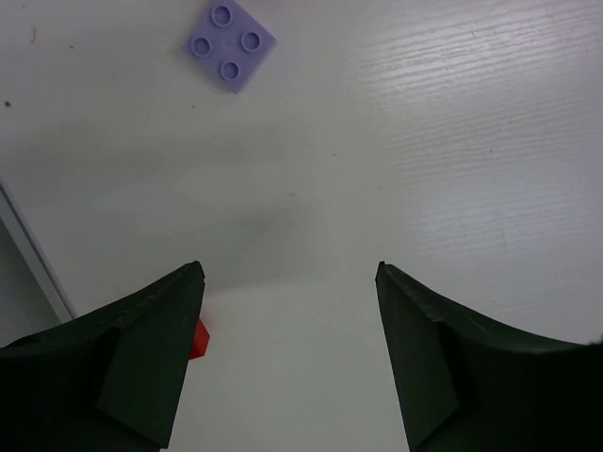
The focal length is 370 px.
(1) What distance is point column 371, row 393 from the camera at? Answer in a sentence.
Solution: Point column 371, row 393 lies at roughly 280 mm from the camera.
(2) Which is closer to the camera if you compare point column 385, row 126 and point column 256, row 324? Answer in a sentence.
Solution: Comparing point column 385, row 126 with point column 256, row 324, the nearer to the camera is point column 385, row 126.
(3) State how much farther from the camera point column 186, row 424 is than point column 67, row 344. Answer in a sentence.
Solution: Behind point column 67, row 344, at a greater camera distance, sits point column 186, row 424, by 219 mm.
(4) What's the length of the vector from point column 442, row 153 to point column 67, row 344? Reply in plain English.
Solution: Straight-line distance, point column 442, row 153 to point column 67, row 344: 195 mm.
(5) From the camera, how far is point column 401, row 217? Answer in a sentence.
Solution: Point column 401, row 217 sits 222 mm from the camera.
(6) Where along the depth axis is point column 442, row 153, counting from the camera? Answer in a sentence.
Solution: Along the camera's viewing axis, point column 442, row 153 is 208 mm out.
